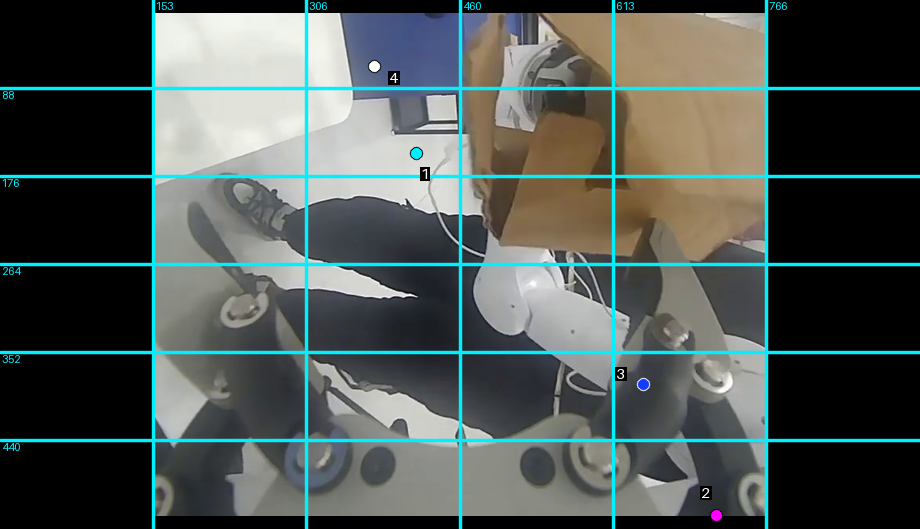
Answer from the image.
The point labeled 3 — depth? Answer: It's roughly 7.3 cm from the lens.
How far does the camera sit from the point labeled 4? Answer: It's about 67.2 cm away.
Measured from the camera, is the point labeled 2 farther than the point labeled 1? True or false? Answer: false
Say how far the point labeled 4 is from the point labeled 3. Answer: They're about 74.6 cm apart.
